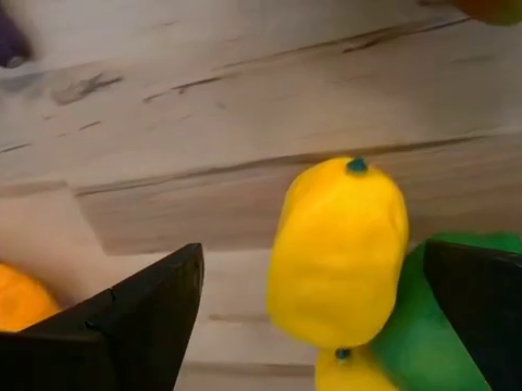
Prompt: How much jaw opening does the yellow lemon at pixel [343, 235] require in centimeters? Number only.
Response: 3.7

Prompt: The yellow lemon at pixel [343, 235] to the green avocado at pixel [420, 352], how far in centimeters? Number only.
Response: 4.9

Prompt: Estimate the actual length of the yellow lemon at pixel [343, 235]. I need it in centimeters. Number only.
Response: 6.2

Prompt: I'd like the distance from the camera to the yellow lemon at pixel [343, 235]. I need it in centimeters. Number only.
Response: 9.9

